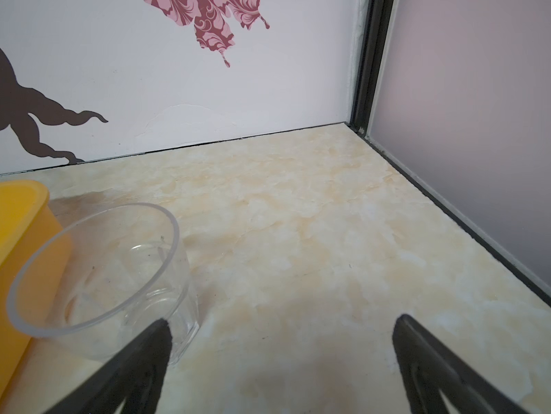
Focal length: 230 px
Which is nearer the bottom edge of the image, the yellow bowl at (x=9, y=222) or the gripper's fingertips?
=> The gripper's fingertips are nearer the bottom of the image than the yellow bowl at (x=9, y=222).
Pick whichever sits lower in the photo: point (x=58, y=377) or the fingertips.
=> Point (x=58, y=377) is lower in the photo.
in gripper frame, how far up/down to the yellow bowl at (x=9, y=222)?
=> You'd move 36 mm down.
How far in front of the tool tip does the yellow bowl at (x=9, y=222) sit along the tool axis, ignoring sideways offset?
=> I'd say 135 mm.
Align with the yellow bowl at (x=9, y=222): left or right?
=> From what I can see, left.
